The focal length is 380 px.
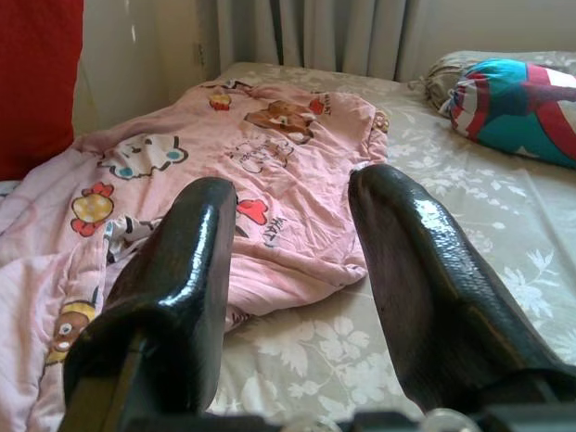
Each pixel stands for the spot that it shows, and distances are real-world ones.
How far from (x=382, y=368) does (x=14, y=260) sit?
492mm

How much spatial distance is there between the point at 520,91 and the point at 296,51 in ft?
2.590

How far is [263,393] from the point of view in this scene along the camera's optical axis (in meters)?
0.430

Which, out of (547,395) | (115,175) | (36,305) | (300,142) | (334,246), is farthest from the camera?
(300,142)

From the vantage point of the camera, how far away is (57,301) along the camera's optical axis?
1.432ft

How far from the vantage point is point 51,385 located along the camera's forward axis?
1.224 feet

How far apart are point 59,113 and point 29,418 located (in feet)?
1.978

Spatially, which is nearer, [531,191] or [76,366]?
[76,366]

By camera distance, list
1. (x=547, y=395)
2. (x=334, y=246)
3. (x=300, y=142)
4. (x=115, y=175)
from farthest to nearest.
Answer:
1. (x=300, y=142)
2. (x=115, y=175)
3. (x=334, y=246)
4. (x=547, y=395)

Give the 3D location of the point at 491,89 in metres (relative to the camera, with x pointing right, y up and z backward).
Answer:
(0.479, 0.299, -0.876)

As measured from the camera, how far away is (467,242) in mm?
65

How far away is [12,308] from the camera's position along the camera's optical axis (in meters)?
0.419

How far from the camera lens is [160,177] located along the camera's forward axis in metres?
0.733

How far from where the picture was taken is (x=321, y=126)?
942 millimetres

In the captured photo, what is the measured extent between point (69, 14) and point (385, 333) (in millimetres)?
771

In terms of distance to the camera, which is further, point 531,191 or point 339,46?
point 339,46

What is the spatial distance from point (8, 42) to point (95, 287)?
16.62 inches

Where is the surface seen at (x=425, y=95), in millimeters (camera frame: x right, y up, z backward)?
(432, 378, -1172)

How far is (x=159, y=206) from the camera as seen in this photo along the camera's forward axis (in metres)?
0.653

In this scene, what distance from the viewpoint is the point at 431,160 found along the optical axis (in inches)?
34.61

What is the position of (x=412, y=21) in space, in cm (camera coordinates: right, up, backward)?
(40.3, 63.1, -120.6)

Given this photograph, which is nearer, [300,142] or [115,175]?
[115,175]

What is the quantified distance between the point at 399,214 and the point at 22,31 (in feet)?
2.396
